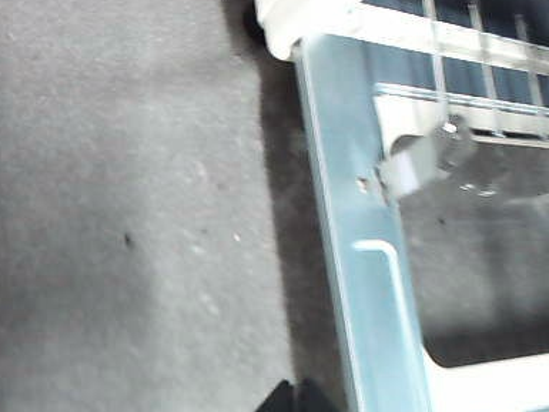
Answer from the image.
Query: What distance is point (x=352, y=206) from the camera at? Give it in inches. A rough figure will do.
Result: 9 inches.
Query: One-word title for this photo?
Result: Framework
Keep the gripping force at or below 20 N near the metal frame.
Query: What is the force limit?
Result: 20 N
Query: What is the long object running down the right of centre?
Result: A shiny blue-grey metal rail
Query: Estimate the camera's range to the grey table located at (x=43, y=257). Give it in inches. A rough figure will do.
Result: 8 inches.
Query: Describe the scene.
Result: A shiny blue-grey metal frame with white parts and thin rods fills the right side of the view. It rests on or above a speckled grey surface that fills the left side. Dark tips poke in at the bottom edge, and the picture is a little blurry.
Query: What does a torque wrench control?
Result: How tightly a fastener is turned
